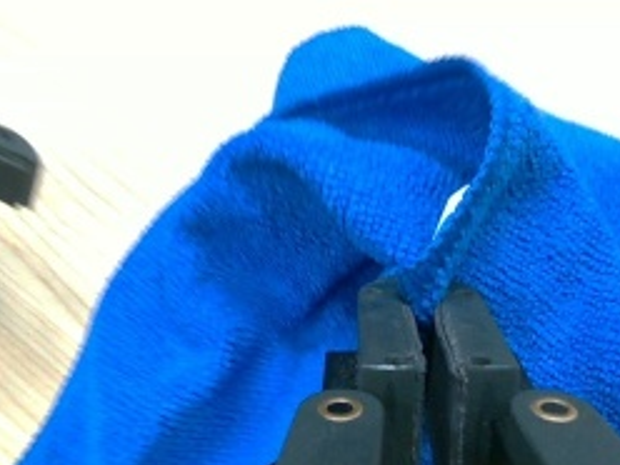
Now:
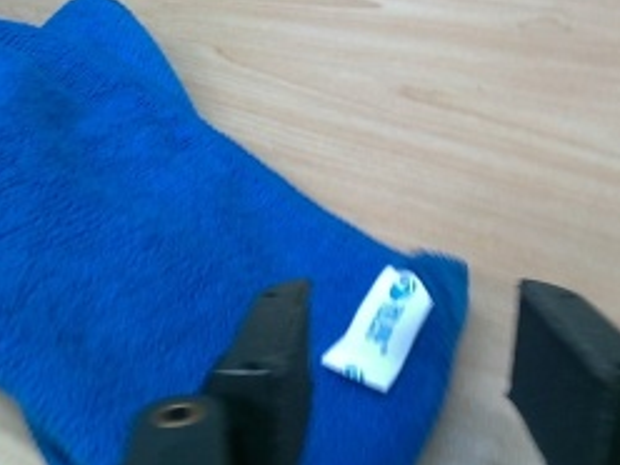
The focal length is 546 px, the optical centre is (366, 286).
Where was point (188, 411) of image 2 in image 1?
on the gripper
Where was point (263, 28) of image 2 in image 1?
[613, 118]
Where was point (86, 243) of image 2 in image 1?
hidden
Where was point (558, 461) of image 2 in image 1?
on the gripper
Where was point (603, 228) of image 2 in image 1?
out of view
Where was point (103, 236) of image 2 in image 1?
hidden
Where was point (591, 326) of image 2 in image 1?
on the gripper
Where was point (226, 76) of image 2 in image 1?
hidden
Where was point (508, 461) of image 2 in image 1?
out of view
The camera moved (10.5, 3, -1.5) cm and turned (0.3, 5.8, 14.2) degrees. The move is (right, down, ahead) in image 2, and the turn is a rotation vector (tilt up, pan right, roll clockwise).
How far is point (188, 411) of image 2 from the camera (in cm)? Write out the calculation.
Same point in image 1: it moves with the camera, so can't triangulate
Depth ≈ 6.6 cm
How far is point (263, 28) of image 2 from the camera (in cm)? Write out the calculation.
Same point in image 1: (613, 118)
Lens distortion: small
Without the rotation = (613, 118) rotated by (-0.3, -5.8, -14.2) degrees = (504, 80)
Parallax in x = 504 − 263 = 241 px
Pixels from centre = 504 − 366 = 138 px
Depth = (focal length × move right − pixels from centre × move ahead) ÷ parallax = (546 × 10.5 − 138 × (-1.5)) ÷ 241 = (5733 − (-207)) ÷ 241 = 5940 ÷ 241 = 24.6 cm
